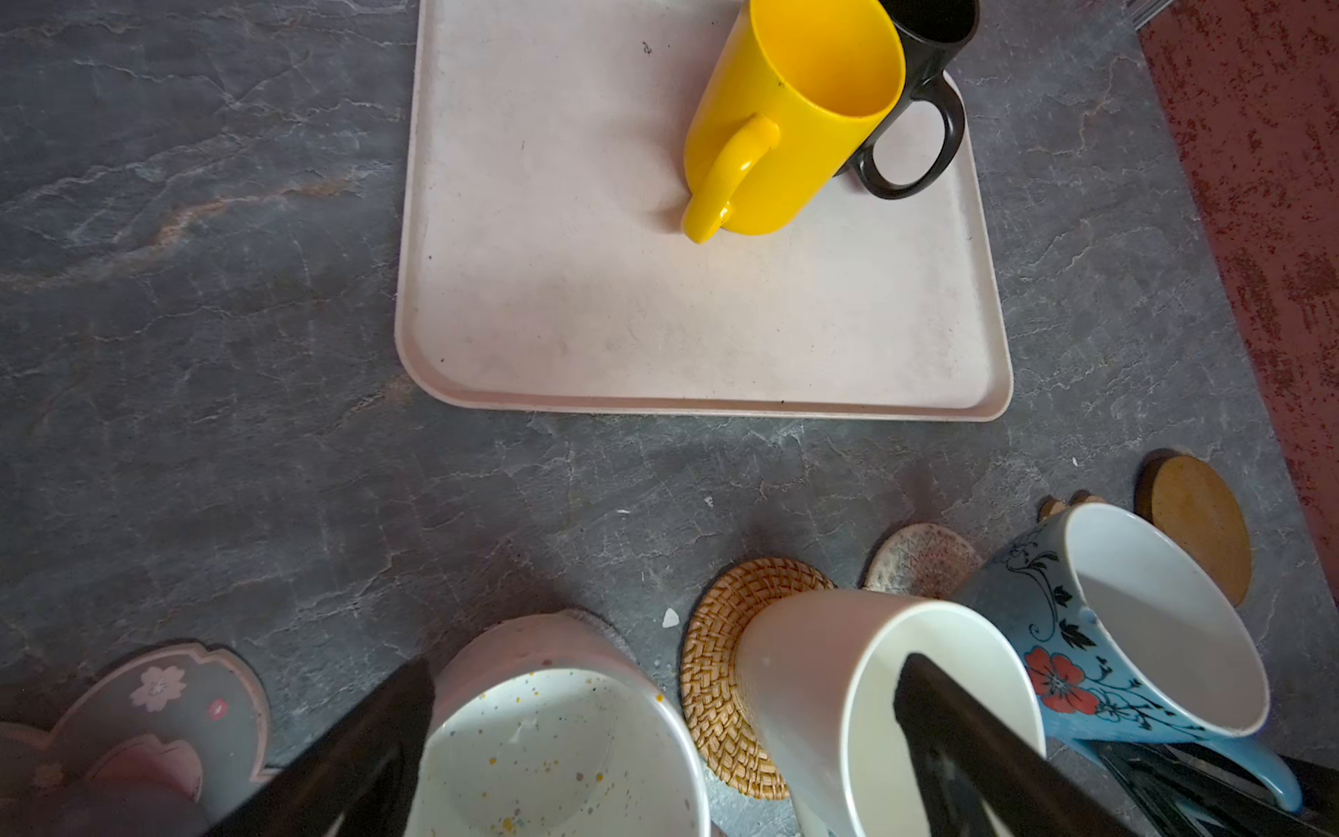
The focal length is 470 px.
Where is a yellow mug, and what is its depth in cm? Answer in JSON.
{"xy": [811, 65], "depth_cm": 25.3}
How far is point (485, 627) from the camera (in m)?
0.214
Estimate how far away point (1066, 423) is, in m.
0.353
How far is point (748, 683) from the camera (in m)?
0.214
